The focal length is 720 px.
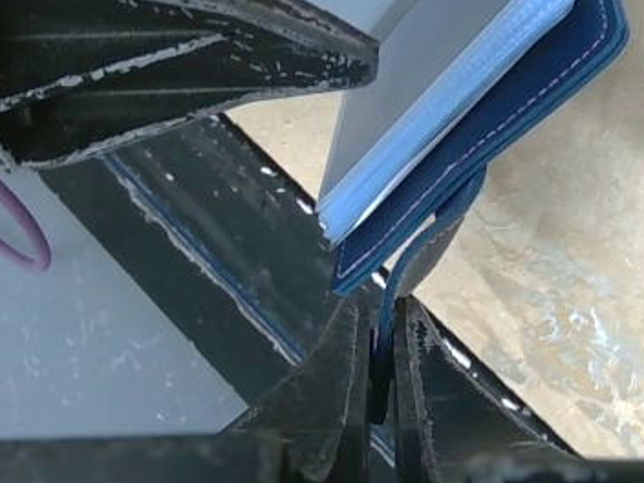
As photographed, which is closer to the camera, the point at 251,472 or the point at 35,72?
the point at 251,472

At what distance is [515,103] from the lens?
14.3cm

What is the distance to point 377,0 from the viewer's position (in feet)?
0.71

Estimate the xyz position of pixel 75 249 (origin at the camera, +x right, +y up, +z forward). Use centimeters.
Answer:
(-12.5, -0.4, 38.1)

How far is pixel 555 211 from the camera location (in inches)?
8.53

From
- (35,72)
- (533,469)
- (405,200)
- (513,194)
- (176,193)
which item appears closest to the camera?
(533,469)

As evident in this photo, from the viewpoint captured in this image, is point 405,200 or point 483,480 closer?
point 483,480

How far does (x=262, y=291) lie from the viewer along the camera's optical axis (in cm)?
30.8

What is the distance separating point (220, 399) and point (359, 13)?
204 millimetres

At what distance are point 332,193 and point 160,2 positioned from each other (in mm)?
66

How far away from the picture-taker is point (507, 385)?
253mm

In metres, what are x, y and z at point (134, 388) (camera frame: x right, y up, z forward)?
(-0.099, -0.079, 0.397)

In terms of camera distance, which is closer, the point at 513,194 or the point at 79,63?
the point at 79,63

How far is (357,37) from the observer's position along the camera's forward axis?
0.15 m

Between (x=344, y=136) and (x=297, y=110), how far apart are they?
7.2 centimetres

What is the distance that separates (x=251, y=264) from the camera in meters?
0.31

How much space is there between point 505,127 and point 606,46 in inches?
1.00

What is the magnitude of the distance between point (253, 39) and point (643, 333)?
0.15m

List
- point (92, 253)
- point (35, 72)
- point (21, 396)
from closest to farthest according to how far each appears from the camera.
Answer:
1. point (35, 72)
2. point (92, 253)
3. point (21, 396)

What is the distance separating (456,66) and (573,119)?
6.9 centimetres

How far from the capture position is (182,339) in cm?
35.3

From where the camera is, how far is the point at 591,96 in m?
0.20

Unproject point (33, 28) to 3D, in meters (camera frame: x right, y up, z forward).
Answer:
(-0.052, 0.039, 0.135)
